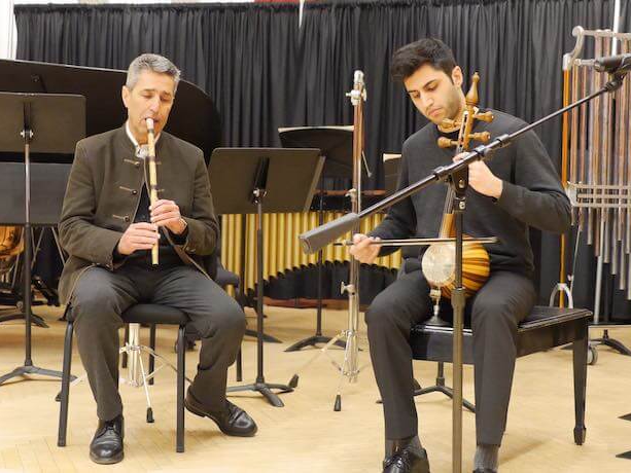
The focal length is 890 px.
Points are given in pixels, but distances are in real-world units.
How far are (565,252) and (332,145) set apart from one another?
1.89m

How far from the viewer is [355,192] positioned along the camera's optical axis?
429 centimetres

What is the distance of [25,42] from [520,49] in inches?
178

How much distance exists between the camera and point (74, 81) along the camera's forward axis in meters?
5.35

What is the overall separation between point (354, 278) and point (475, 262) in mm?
1370

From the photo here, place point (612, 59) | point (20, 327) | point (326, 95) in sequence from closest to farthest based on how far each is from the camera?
1. point (612, 59)
2. point (20, 327)
3. point (326, 95)

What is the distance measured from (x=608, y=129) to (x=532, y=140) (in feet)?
8.80

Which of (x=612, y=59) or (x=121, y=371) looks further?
(x=121, y=371)

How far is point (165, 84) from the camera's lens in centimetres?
361

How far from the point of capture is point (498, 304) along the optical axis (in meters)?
2.90

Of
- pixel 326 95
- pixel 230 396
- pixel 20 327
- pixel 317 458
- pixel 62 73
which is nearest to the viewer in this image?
pixel 317 458

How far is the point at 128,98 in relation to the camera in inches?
144

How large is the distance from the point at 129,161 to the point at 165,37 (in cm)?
483

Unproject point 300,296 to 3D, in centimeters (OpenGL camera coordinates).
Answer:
(-14, -55, -806)

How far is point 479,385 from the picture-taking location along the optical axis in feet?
9.51

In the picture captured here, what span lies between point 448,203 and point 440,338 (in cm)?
46

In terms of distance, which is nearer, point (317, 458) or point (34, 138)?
point (317, 458)

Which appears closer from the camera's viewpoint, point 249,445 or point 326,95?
point 249,445

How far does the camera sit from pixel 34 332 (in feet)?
20.5

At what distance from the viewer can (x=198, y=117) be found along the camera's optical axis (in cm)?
597

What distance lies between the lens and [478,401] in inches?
114

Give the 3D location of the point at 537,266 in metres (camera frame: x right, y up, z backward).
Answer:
(1.73, -0.24, -6.90)

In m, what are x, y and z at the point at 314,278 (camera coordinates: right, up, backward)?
(-0.01, -0.38, -8.00)
